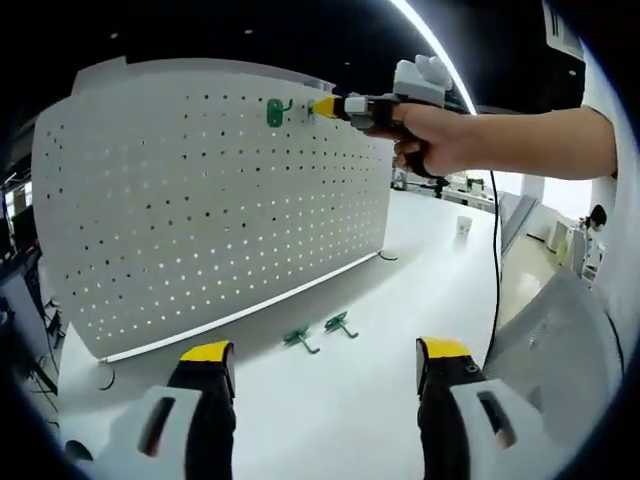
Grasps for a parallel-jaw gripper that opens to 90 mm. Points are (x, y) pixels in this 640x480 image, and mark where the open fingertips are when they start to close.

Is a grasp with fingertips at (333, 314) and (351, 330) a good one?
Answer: Yes

